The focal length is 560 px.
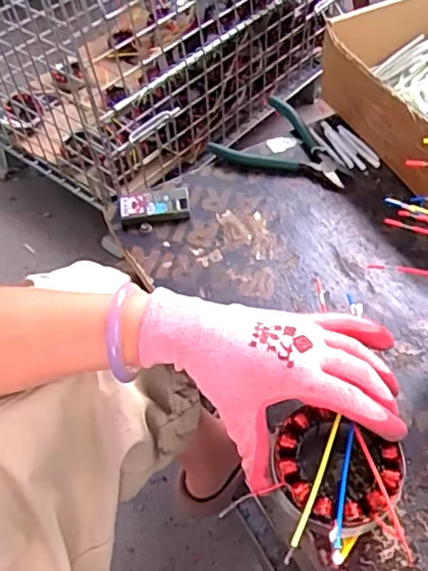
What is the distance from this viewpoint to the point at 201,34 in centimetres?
107.3

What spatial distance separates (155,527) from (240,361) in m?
0.665

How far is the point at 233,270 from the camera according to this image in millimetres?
507

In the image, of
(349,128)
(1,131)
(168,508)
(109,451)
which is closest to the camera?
(109,451)

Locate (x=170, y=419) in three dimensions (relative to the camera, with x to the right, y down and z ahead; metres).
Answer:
(-0.043, 0.136, 0.568)

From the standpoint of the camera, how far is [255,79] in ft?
4.171

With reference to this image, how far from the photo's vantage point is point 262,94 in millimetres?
1324

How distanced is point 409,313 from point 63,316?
28.2cm

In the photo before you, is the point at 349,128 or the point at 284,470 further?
the point at 349,128

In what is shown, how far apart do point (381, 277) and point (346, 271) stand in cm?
3.1

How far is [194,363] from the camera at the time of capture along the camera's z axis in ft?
1.195

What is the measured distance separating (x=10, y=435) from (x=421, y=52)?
0.563 m

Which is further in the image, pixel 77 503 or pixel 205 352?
pixel 77 503

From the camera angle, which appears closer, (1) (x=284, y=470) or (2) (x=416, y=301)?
(1) (x=284, y=470)

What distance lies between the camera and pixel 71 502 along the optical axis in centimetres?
46.3

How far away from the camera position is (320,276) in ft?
1.627

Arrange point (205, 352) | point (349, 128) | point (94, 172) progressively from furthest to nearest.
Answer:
1. point (94, 172)
2. point (349, 128)
3. point (205, 352)

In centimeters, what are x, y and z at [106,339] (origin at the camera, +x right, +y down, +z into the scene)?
(-7.2, 3.7, 37.9)

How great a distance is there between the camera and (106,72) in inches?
59.32

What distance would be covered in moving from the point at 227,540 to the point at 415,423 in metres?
0.583

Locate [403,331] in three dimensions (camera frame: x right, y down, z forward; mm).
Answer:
(158, 39, 457)

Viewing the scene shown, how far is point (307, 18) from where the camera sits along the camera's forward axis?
1.288 m

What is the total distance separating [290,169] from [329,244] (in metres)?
0.101
